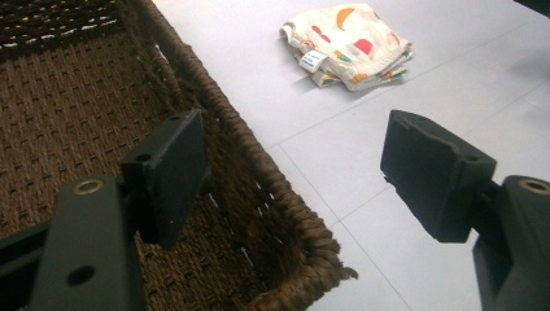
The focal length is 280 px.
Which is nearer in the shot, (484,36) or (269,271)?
(269,271)

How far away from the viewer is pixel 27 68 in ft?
0.955

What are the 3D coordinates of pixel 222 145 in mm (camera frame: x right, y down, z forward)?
(-27, -5, 150)

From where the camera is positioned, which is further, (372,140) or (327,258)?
(372,140)

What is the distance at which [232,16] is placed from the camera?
0.393 m

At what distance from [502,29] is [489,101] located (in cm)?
19.9

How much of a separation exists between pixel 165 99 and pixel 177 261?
0.137 meters

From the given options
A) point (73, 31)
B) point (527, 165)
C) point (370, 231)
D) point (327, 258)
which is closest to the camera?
point (327, 258)

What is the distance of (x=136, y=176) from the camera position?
0.244 feet

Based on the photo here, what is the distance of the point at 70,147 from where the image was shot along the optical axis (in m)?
0.243

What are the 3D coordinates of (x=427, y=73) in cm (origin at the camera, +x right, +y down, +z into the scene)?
(19.6, -10.5, 35.6)

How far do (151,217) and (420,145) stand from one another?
85mm

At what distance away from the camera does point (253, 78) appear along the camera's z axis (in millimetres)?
321

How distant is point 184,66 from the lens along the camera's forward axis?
0.531ft

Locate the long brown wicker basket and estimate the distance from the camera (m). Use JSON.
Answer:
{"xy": [273, 195], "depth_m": 0.111}

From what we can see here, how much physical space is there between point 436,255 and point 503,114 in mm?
216

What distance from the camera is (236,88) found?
30.9cm

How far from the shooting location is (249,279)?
195mm
